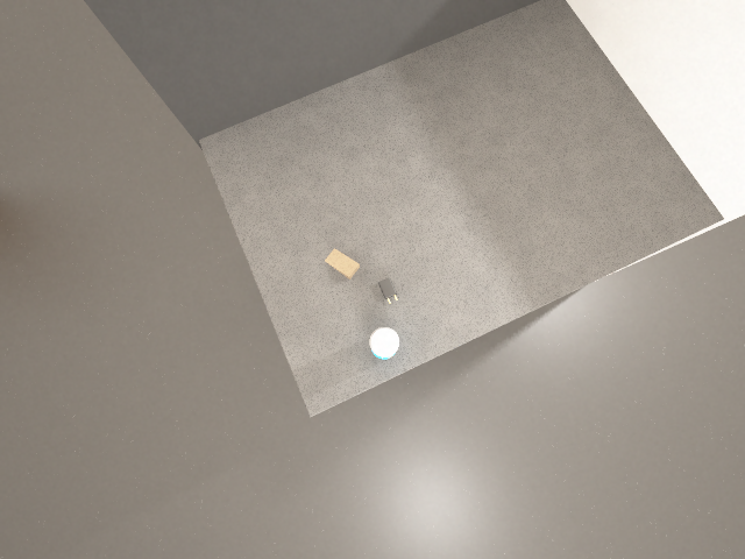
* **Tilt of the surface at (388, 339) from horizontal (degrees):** 0°
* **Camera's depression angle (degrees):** 76°
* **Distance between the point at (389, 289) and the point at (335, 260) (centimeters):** 16 centimeters
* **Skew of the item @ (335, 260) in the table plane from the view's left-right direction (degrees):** 37°
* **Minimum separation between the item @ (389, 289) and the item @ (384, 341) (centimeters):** 7 centimeters
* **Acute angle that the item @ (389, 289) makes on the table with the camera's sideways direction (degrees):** 67°
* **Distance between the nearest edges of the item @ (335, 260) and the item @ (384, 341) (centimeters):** 16 centimeters
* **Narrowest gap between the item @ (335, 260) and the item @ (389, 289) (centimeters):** 7 centimeters
